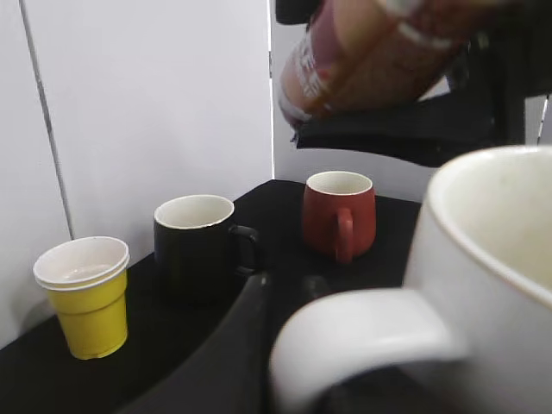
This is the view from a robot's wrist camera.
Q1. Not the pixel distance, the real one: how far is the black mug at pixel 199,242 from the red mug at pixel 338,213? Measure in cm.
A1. 15.5 centimetres

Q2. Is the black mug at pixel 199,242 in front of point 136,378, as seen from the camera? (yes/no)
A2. no

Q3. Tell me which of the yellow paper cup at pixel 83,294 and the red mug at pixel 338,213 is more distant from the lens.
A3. the red mug

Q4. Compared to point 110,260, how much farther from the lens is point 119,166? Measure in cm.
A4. 8.6 centimetres

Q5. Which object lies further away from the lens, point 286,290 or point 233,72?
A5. point 233,72

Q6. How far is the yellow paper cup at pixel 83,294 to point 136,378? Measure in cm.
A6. 7.8 centimetres

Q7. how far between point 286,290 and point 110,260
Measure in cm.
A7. 17.3 centimetres

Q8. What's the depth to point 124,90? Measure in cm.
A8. 44.8 centimetres

